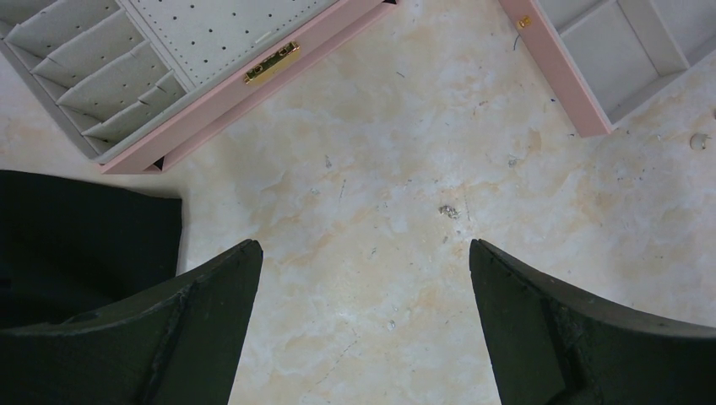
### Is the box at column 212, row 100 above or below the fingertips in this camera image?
above

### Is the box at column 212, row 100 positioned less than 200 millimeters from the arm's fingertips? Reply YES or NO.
YES

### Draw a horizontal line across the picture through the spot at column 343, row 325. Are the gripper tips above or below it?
above

